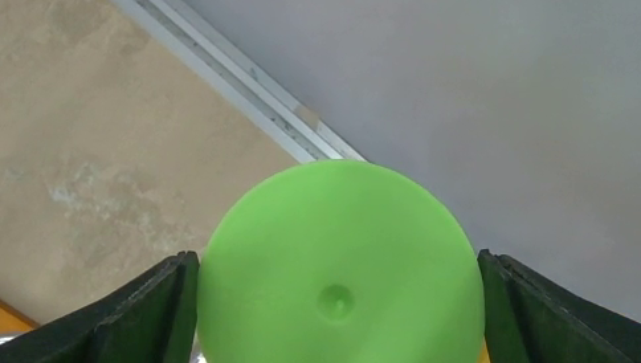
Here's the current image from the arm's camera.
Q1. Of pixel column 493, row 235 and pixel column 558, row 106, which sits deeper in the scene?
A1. pixel column 493, row 235

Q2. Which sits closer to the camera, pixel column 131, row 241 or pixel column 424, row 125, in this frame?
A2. pixel column 424, row 125

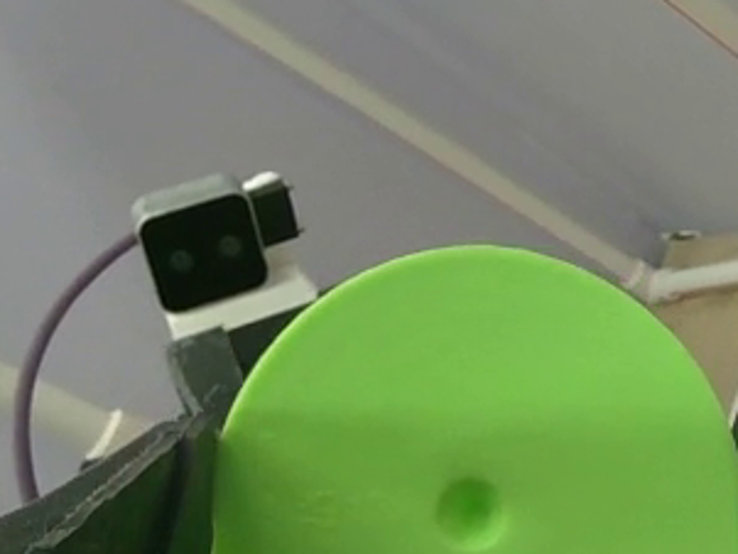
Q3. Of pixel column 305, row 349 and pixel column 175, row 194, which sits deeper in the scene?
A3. pixel column 175, row 194

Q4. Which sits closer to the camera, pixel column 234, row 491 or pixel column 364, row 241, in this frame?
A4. pixel column 234, row 491

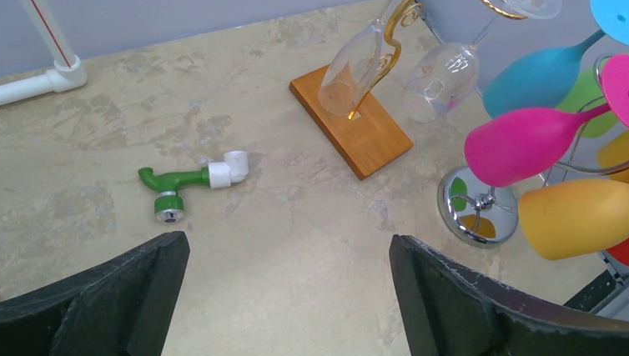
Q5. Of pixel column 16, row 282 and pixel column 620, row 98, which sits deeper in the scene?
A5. pixel column 16, row 282

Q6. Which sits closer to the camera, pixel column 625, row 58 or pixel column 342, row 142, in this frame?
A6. pixel column 625, row 58

